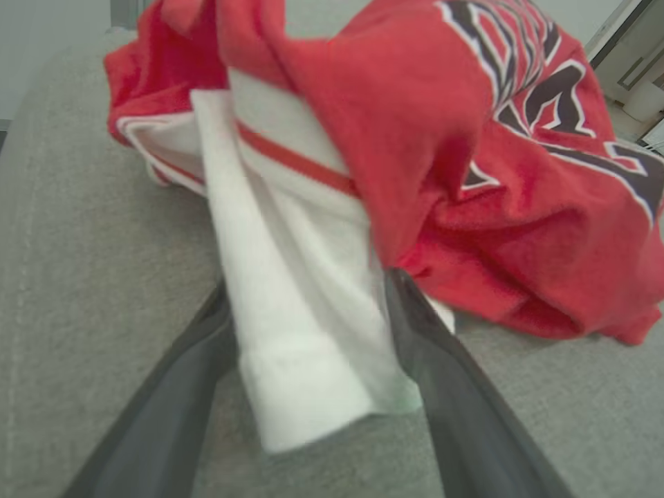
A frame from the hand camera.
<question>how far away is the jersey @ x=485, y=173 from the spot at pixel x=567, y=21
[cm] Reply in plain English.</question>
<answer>93.7 centimetres</answer>
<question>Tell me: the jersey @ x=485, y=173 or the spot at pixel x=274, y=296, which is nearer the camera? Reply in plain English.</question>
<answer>The spot at pixel x=274, y=296, I think.</answer>
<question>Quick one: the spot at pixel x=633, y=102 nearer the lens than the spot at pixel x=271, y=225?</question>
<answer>no</answer>
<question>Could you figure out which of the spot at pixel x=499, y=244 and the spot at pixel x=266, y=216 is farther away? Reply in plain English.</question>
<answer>My answer is the spot at pixel x=499, y=244.</answer>
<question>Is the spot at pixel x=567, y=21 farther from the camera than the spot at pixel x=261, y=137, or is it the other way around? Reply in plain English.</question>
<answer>That's the spot at pixel x=567, y=21.</answer>
